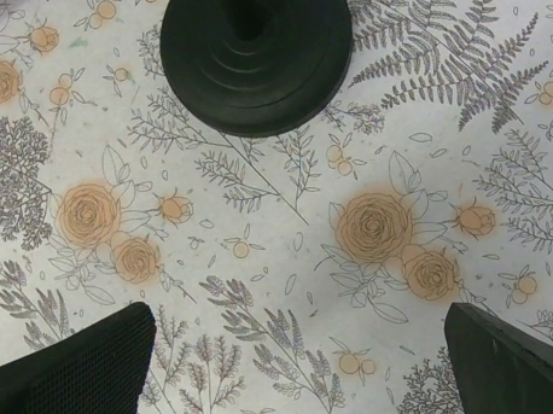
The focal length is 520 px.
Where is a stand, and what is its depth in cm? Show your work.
Position in the image: (257, 21)
Endpoints: (161, 46), (351, 46)
Size in pixels = 351 - 161 = 190 px
Actual size ≈ 11.0 cm
Depth = focal length × actual size / size in pixels = 520 × 11.0 / 190 = 30.1 cm
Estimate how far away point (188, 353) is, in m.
0.305
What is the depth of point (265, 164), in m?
0.305
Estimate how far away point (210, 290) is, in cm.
30.5
